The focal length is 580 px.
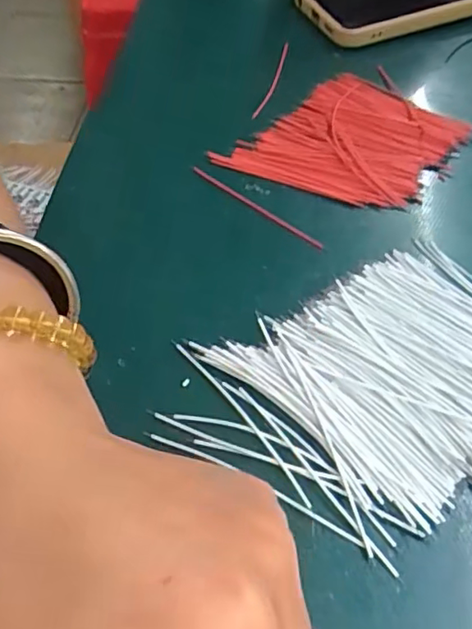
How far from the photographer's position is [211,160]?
11.93 inches

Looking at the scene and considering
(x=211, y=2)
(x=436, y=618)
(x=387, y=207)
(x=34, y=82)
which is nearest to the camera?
(x=436, y=618)

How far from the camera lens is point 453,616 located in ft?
0.563

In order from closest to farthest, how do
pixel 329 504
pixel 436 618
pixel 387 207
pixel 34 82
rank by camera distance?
pixel 436 618 → pixel 329 504 → pixel 387 207 → pixel 34 82

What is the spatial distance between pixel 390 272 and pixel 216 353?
0.276 ft

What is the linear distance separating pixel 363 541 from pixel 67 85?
1.748 meters

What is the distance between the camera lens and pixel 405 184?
29.1 centimetres

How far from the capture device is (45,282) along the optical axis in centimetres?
20.9

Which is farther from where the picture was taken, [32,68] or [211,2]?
[32,68]

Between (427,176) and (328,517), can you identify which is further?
(427,176)

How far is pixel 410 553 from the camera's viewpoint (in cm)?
18.2

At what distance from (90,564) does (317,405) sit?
110 millimetres

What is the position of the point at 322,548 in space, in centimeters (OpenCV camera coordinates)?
(2.8, 7.5, 18.5)

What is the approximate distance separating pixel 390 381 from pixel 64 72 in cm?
176.4

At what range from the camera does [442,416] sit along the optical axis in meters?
0.203

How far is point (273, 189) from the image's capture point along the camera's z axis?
292 mm

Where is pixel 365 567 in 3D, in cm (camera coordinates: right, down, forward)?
(4.1, 8.0, 18.1)

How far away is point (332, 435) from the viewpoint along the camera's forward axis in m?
0.205

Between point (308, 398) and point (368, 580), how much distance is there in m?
0.063

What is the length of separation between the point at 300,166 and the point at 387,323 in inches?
4.37

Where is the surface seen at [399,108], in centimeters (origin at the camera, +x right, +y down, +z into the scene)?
(9.2, -11.6, 32.3)

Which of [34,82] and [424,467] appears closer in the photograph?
[424,467]

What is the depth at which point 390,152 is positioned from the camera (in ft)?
0.987
